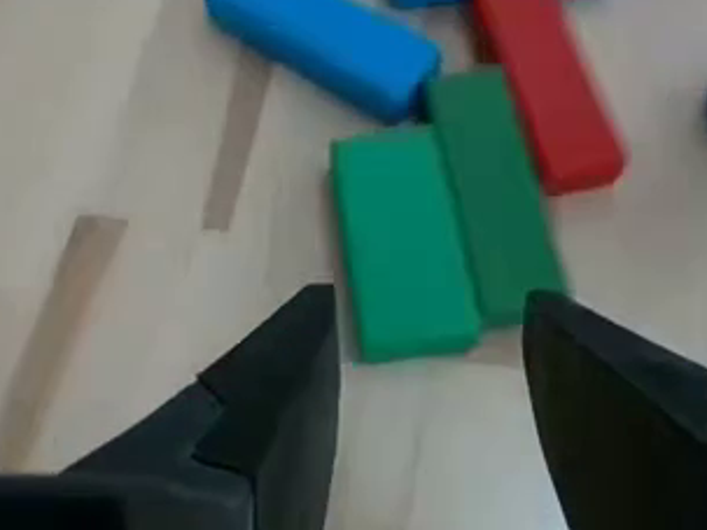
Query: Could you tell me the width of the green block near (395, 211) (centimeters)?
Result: 3.0 centimeters.
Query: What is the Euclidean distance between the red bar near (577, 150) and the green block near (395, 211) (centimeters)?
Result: 5.3 centimeters.
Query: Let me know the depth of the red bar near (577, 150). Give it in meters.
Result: 0.207 meters.
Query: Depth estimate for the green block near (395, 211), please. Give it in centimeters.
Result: 19.8 centimeters.
